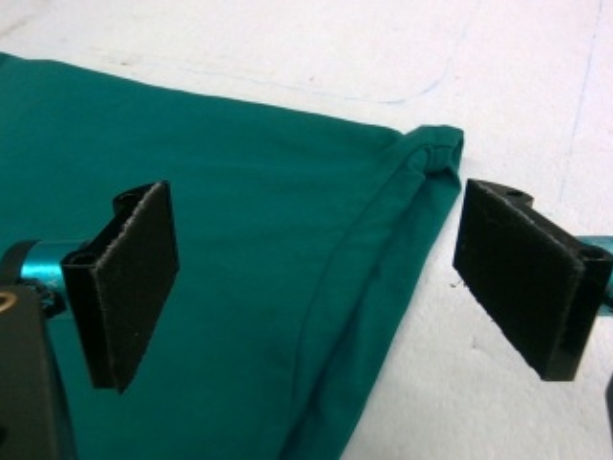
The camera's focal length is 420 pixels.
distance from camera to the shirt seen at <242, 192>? 20.4 cm
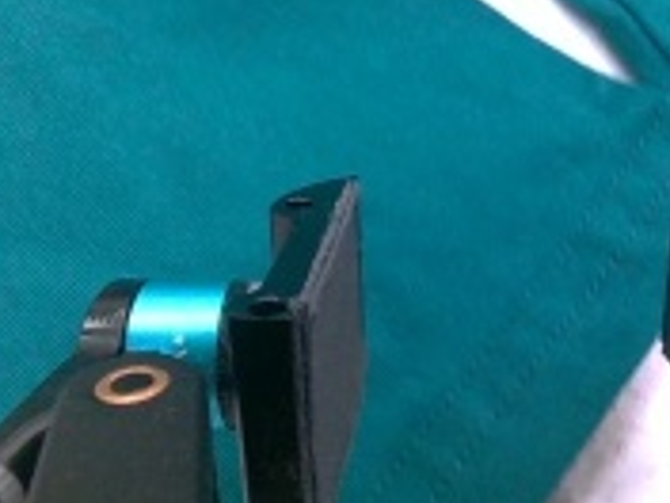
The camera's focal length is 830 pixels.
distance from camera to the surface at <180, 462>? 6.3 cm
